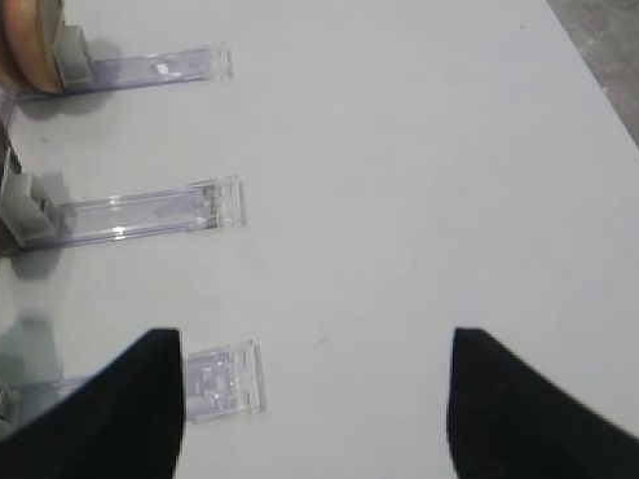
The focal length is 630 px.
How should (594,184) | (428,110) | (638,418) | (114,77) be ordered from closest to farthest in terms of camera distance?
1. (638,418)
2. (594,184)
3. (428,110)
4. (114,77)

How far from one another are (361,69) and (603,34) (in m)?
1.627

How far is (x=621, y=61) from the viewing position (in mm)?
1766

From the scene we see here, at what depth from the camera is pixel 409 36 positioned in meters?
0.513

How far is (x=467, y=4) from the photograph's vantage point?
53.6 centimetres

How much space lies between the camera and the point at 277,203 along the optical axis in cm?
41.6

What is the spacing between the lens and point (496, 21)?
52.0 centimetres

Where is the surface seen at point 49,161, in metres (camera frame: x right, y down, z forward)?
(-0.191, -0.055, 0.448)

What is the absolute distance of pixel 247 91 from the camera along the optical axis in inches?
18.97

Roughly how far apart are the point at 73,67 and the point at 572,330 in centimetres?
39.0

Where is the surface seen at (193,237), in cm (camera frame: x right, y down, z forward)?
(-8.0, -0.1, 40.2)

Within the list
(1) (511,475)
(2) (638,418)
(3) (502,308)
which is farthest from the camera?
(3) (502,308)

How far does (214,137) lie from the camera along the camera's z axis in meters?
0.455

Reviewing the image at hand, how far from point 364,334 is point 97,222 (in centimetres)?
19.0

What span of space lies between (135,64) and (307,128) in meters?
0.159

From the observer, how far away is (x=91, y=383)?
95mm

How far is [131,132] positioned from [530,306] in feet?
0.983

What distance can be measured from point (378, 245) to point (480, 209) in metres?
0.072

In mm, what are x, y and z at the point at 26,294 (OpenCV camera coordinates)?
(-176, 33, 382)

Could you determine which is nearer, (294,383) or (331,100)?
(294,383)

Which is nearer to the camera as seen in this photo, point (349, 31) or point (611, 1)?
point (349, 31)

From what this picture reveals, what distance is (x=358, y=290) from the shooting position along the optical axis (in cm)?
37.3

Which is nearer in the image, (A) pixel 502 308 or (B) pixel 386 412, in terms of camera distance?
(B) pixel 386 412
